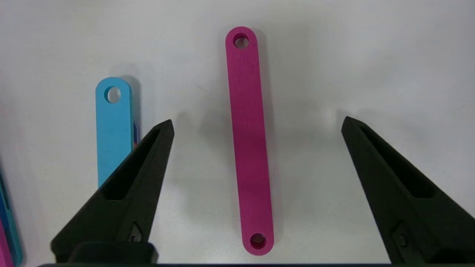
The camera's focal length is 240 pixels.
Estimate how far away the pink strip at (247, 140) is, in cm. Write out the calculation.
Real span ≈ 1.8 cm
Edges: (233, 142), (265, 139)
Span in the image = √((265 − 233)² + (142 − 139)²) = 32 px
Depth = focal length × real span ÷ span in the image = 240 × 1.8 ÷ 32 = 13.5 cm
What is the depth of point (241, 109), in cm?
13.6
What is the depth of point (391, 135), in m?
0.136
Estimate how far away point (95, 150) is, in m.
0.146
